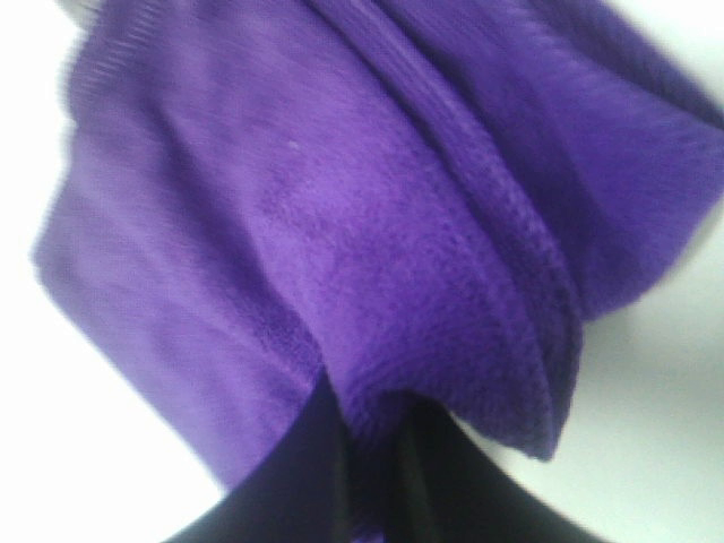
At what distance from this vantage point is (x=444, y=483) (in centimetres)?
7.3

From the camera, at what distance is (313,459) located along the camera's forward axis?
0.260 feet

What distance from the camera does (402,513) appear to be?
0.266 feet

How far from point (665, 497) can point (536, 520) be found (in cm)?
10.5

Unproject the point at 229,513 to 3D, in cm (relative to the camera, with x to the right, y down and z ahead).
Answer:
(-1.6, 3.1, 6.7)

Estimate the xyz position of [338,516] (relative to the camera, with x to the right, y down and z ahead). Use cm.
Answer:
(-0.3, 3.1, 6.7)

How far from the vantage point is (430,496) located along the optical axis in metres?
0.07

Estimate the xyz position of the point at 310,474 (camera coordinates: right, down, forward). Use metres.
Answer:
(-0.007, 0.029, 0.075)

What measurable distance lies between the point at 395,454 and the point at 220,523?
0.03 m

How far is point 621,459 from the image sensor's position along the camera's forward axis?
149 millimetres

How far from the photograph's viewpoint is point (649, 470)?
14.6 centimetres

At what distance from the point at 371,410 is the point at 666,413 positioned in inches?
3.53

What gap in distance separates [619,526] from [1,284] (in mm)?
306

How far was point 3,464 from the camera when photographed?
0.33m

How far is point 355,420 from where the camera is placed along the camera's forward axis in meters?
0.10

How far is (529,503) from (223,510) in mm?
36

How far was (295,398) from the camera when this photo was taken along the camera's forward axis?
0.18 m
